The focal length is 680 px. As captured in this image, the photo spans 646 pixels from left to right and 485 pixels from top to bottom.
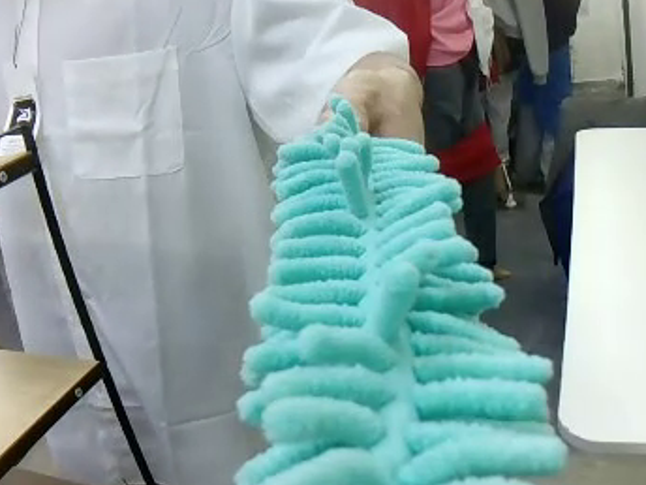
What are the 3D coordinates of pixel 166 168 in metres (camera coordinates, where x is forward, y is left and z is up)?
(0.650, 0.154, 0.073)

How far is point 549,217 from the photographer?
2235mm

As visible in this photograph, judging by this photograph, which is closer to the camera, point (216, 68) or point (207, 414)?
point (216, 68)

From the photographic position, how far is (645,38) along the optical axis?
3.06 m

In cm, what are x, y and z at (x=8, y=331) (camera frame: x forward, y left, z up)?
(294.7, 149.2, -40.9)

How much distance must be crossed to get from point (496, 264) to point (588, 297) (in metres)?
1.93

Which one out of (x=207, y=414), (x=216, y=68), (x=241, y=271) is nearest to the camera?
(x=216, y=68)

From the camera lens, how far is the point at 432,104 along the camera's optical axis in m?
2.31

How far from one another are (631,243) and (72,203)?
756 mm

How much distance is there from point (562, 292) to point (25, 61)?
2141 millimetres

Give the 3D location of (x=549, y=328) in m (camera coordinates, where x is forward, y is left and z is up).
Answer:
(2.177, -0.760, -0.286)

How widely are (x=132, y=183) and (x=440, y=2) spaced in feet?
6.05

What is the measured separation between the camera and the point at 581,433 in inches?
22.70

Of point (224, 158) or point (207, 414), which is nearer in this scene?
point (224, 158)

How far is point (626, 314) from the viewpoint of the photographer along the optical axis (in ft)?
2.45

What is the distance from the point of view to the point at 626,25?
3.10m

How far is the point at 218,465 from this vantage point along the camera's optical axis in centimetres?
81.1

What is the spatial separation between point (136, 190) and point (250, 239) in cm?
13.2

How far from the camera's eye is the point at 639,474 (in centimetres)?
150.0

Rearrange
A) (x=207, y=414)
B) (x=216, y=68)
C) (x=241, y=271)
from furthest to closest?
(x=207, y=414)
(x=241, y=271)
(x=216, y=68)

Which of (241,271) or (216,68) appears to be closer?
(216,68)

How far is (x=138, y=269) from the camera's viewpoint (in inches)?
26.82

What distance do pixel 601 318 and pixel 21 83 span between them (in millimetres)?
701
